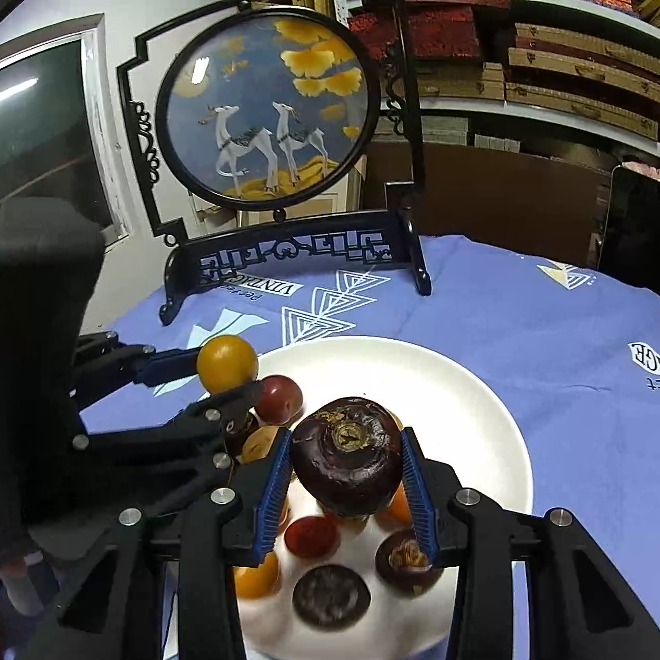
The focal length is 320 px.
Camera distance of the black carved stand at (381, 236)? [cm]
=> Depth: 43.7 cm.
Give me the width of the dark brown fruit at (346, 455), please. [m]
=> 0.038 m or so.
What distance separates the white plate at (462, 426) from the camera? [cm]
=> 23.0 cm or so.
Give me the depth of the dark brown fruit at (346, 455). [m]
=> That's 0.104 m.
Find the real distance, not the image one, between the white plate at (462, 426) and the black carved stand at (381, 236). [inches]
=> Straight line: 12.1 in.
